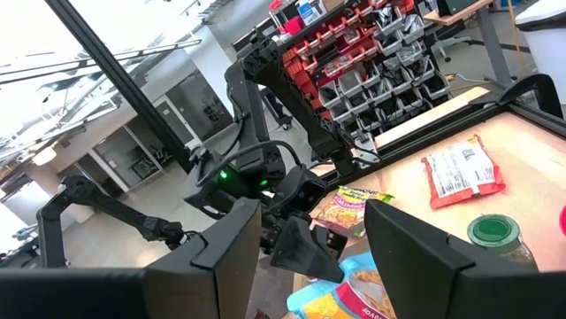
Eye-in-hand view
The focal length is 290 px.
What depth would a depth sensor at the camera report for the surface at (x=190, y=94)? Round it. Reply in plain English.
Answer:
5.4 metres.
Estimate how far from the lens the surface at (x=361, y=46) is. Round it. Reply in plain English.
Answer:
I'd say 2.1 metres.
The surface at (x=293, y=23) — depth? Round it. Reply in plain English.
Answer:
Around 2.2 metres.
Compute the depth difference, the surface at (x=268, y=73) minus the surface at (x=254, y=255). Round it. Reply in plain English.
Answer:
About 0.5 metres.
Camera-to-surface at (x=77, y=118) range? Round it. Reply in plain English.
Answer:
Its depth is about 4.8 metres.
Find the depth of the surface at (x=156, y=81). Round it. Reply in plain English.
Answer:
It's roughly 5.2 metres from the lens.
